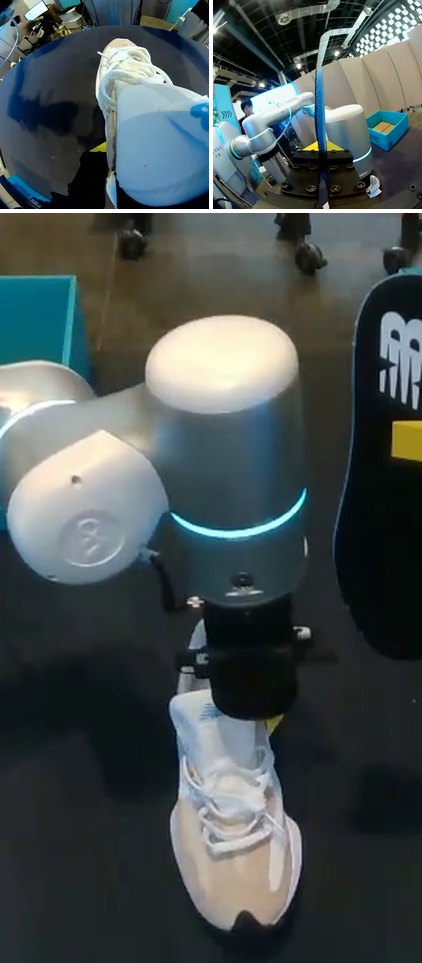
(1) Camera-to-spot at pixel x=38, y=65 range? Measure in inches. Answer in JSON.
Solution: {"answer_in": 10}
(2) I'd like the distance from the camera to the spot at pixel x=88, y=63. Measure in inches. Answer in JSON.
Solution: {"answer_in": 8}
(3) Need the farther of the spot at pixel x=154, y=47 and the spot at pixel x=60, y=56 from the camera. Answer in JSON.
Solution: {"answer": "spot at pixel x=60, y=56"}
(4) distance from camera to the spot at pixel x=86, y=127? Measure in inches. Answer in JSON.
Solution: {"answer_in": 7}
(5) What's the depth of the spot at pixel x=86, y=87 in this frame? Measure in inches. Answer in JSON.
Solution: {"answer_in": 8}
